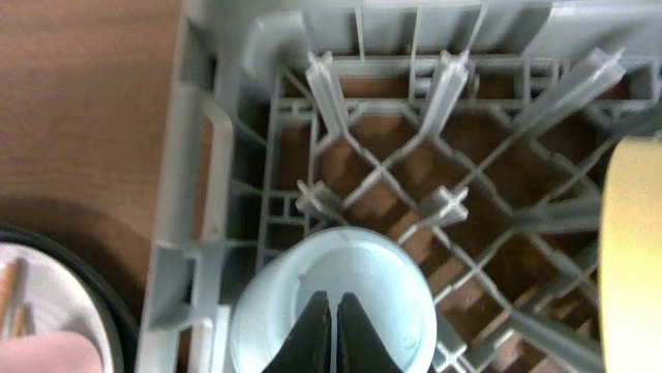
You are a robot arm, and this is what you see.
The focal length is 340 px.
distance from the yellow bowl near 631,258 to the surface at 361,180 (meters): 0.140
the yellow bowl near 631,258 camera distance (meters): 0.096
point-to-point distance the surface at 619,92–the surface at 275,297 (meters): 0.233
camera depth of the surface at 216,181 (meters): 0.164
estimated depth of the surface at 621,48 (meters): 0.176
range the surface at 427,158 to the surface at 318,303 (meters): 0.152
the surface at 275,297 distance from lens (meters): 0.117
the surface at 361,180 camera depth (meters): 0.217
